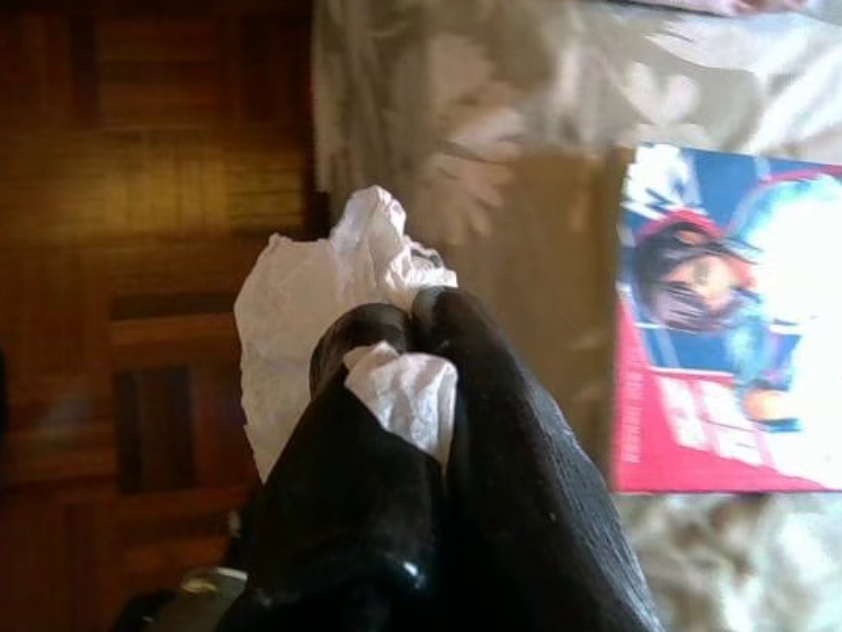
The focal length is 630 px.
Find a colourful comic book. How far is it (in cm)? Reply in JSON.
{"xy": [762, 286], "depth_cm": 29.1}
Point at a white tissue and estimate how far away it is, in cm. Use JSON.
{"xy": [303, 286], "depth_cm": 12.1}
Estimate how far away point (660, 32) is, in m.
0.297
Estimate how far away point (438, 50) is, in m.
0.320
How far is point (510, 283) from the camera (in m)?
0.304
